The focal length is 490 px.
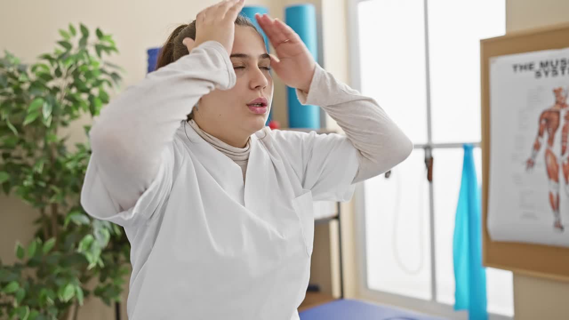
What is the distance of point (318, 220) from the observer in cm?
298

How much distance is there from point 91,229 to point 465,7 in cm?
226

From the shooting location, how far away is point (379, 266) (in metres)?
3.31

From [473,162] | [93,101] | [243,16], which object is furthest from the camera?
[473,162]

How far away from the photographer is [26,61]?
7.16 ft

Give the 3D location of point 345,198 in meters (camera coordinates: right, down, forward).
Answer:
(0.16, 0.10, 1.26)

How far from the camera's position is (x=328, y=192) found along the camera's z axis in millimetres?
1207

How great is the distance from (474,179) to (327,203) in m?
0.87

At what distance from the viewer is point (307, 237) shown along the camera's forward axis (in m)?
1.12

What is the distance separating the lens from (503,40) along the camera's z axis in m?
2.27

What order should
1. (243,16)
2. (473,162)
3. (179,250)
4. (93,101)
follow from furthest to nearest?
(473,162)
(93,101)
(243,16)
(179,250)

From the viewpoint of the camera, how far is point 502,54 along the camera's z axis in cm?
227

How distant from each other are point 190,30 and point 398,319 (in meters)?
1.85

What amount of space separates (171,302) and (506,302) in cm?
232

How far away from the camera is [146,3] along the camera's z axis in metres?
2.63

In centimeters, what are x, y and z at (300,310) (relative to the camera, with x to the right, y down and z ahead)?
(9, 87, 283)

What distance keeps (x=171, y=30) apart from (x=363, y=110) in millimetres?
1844

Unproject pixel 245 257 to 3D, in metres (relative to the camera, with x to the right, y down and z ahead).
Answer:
(-0.07, 0.19, 0.95)

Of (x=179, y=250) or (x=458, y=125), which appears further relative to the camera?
(x=458, y=125)

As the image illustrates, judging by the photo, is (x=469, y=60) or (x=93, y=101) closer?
(x=93, y=101)

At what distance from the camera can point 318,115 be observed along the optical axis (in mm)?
3152

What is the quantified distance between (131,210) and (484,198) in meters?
1.95

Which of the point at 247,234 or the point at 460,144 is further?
the point at 460,144
